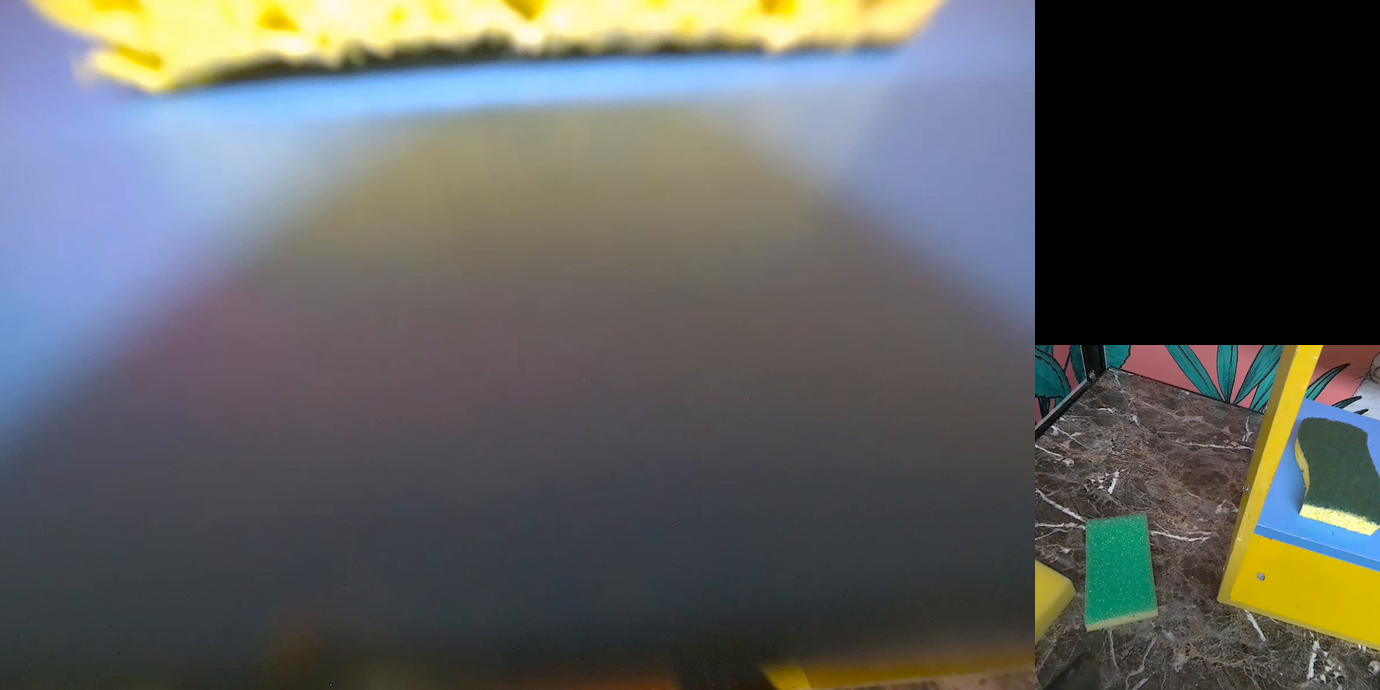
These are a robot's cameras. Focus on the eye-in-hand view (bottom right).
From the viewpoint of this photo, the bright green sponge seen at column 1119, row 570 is 34 centimetres away.
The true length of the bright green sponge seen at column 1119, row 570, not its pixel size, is 11 centimetres.
